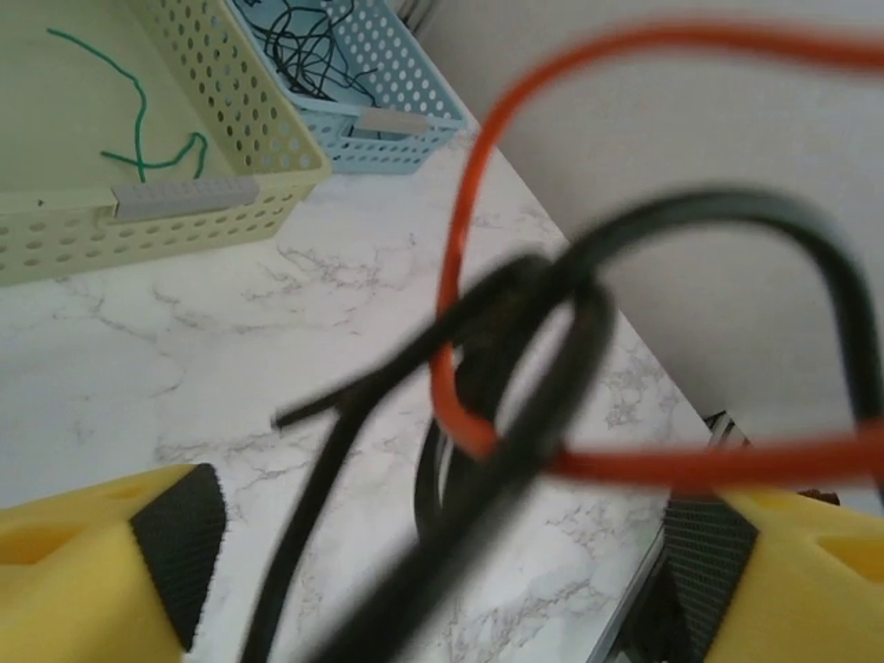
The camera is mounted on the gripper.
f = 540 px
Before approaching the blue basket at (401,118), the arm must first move 0.041 m left and 0.008 m up.
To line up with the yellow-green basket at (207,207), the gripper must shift left.
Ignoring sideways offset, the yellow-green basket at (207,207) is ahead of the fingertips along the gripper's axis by 0.224 m.
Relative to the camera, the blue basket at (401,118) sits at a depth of 0.449 m.
